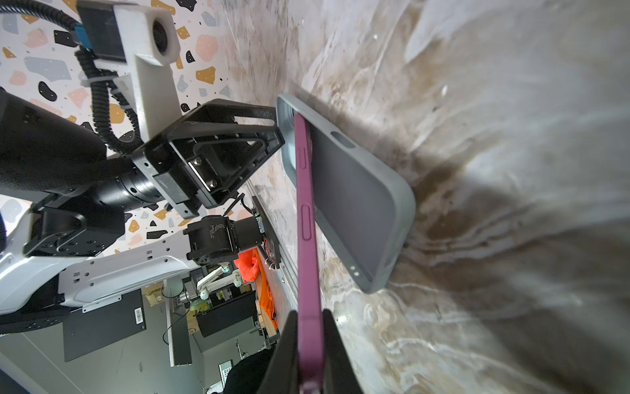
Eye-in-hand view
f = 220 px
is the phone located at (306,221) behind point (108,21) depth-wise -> No
